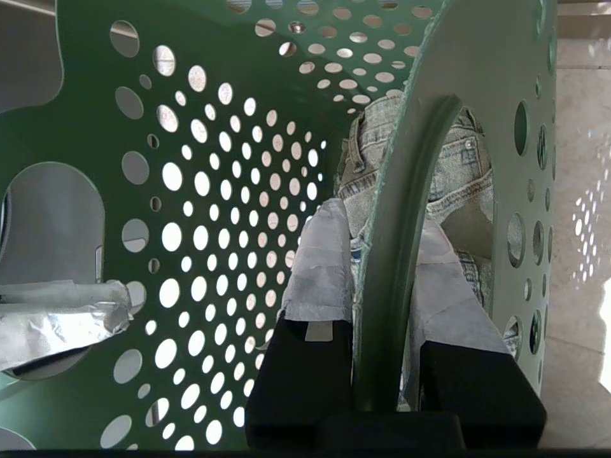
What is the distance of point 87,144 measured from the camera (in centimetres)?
20.2

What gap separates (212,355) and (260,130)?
15.9 cm

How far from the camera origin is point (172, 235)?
236mm

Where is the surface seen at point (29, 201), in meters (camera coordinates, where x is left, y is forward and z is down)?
(0.474, 0.733, -0.046)

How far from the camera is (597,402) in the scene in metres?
0.494

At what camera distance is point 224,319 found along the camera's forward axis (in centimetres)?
26.9

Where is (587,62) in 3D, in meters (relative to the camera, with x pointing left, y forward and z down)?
(-0.334, 0.460, -0.198)

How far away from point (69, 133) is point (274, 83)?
14.6 cm

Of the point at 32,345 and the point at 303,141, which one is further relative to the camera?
the point at 303,141

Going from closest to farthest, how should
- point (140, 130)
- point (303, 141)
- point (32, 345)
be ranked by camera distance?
point (32, 345) → point (140, 130) → point (303, 141)

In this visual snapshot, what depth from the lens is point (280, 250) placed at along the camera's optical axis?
0.327m

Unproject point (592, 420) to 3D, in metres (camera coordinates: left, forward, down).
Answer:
(-0.372, 0.501, 0.249)

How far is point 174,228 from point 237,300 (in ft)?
0.227

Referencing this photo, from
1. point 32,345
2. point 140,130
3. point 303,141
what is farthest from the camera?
point 303,141

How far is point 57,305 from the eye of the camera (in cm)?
18.2

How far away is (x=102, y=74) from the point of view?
206mm

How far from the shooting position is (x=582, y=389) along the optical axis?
1.655ft

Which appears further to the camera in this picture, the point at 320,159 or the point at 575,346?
the point at 575,346

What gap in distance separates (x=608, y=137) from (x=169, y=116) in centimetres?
48.6

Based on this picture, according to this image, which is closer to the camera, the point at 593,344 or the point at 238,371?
the point at 238,371

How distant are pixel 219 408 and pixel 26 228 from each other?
2.115 feet

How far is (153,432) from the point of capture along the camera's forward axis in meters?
0.227

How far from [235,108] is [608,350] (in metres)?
0.525
